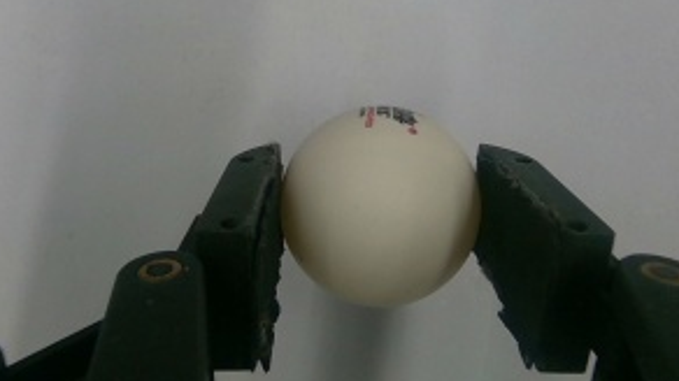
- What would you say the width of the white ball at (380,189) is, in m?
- 0.033 m
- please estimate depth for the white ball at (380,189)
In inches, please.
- 3.0 in
